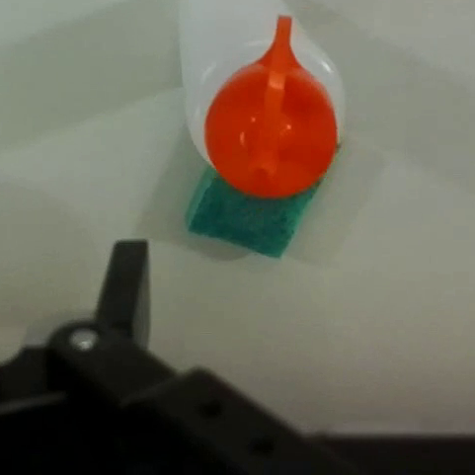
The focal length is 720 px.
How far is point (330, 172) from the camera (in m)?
0.430
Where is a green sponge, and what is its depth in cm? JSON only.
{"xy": [246, 220], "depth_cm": 42.6}
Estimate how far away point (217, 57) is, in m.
0.240
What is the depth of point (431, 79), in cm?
40.6
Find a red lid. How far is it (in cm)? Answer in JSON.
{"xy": [268, 118], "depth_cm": 22.5}
